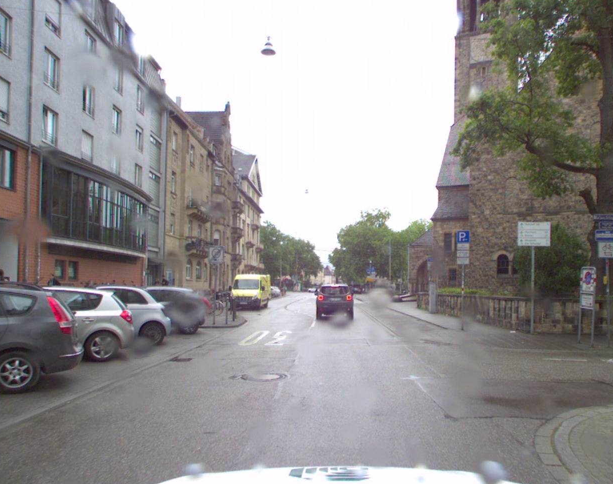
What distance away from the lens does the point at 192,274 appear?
1857 inches

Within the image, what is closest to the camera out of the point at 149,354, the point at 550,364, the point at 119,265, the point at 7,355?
the point at 7,355

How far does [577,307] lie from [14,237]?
22.7 meters

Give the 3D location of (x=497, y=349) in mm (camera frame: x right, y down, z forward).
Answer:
(4813, 2690, 11867)

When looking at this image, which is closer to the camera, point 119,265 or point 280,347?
point 280,347

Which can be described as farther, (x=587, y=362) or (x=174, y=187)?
(x=174, y=187)

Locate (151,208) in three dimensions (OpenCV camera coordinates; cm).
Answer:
(-1198, -244, 3834)

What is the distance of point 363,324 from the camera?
63.7 ft

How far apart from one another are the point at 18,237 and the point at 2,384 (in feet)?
57.5

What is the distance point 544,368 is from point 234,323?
41.7 ft

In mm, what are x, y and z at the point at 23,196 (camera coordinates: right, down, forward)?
(-12601, -1939, 22321)

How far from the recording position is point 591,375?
323 inches

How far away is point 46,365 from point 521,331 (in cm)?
1356

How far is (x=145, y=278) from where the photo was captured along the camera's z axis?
1431 inches

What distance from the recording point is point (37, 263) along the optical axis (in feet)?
75.2

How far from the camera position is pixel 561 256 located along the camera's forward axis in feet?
95.9

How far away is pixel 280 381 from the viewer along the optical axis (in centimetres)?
772

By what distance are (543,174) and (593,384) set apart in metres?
15.3

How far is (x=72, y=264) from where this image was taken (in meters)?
26.5

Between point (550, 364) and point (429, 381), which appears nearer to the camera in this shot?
point (429, 381)

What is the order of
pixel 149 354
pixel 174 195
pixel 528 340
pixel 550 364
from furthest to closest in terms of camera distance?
pixel 174 195 → pixel 528 340 → pixel 149 354 → pixel 550 364

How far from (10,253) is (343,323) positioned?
1499 cm

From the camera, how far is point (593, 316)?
1499 centimetres
